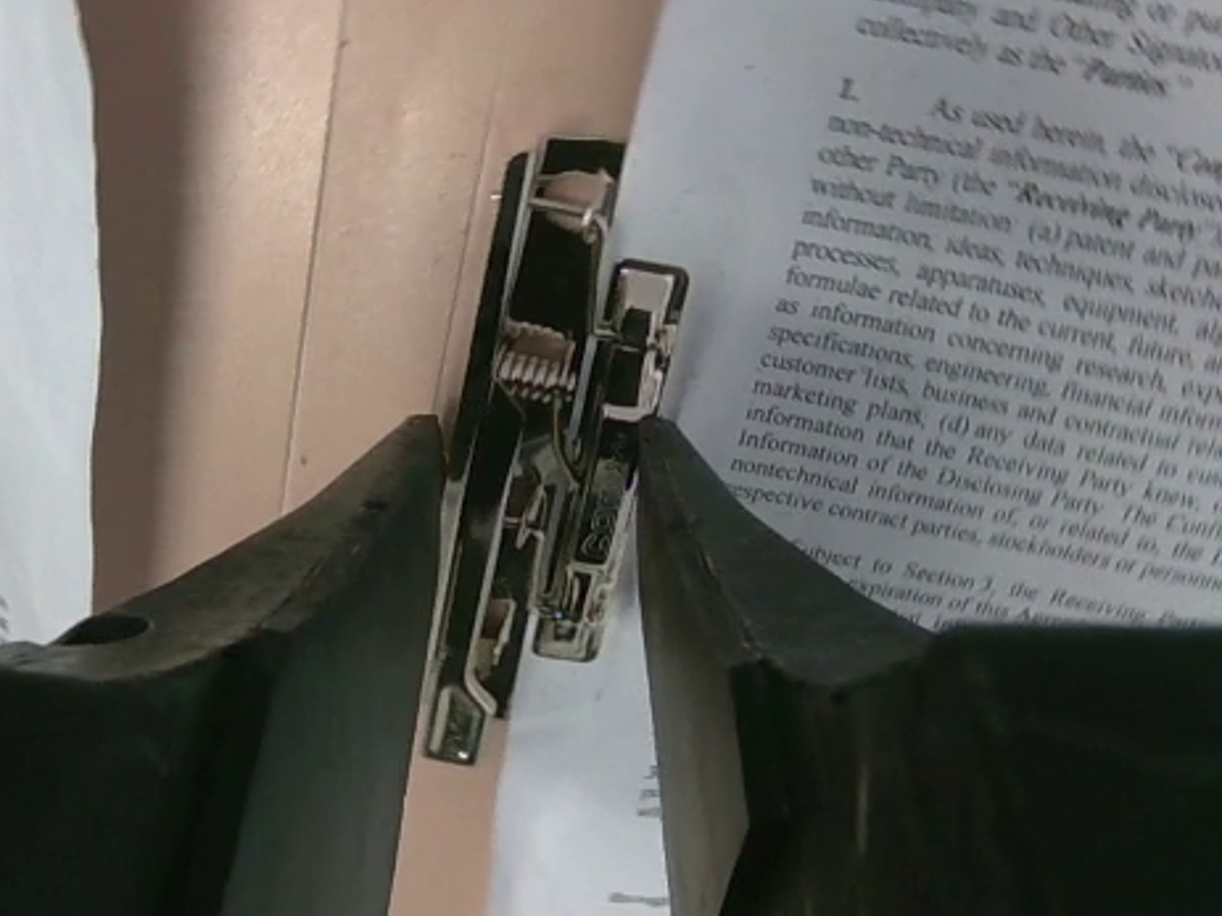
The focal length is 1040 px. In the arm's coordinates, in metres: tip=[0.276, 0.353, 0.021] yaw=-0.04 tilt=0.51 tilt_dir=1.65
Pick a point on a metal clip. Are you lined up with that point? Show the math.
Metal clip: at (568, 362)
Spot straight below the gripper: (537, 445)
Gap right in the image ≈ 0.004 m
Gap up in the image ≈ 0.013 m
Image right, in the arm's axes = (cos(yaw), sin(yaw)) = (cos(-0.04), sin(-0.04)) = (0.999, -0.040)
Image up, in the arm's axes = (-sin(yaw), cos(yaw)) = (0.040, 0.999)
Move = gap right × image right + gap up × image up = 0.004 × (0.999, -0.040) + 0.013 × (0.040, 0.999) = (0.005, 0.013) m
Target = tip + move = (0.276, 0.353) + (0.005, 0.013) = (0.281, 0.366) m
Length of the move = √(0.005² + 0.013²) = 0.014 m
Lined up (within 0.02 m)? 0.014 < 0.02, so yes
